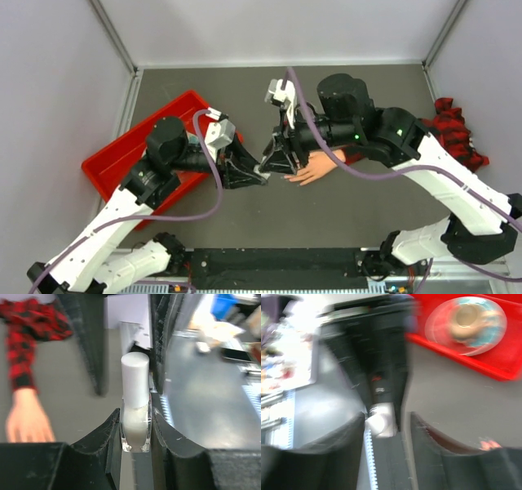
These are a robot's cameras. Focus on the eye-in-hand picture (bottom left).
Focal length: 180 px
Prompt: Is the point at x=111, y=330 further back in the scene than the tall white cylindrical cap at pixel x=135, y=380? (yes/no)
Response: Yes.

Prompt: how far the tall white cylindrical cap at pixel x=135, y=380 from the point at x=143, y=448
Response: Approx. 5.2 centimetres.

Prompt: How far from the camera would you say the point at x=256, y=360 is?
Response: Approx. 80.2 centimetres.

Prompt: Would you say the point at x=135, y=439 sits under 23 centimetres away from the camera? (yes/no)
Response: Yes.

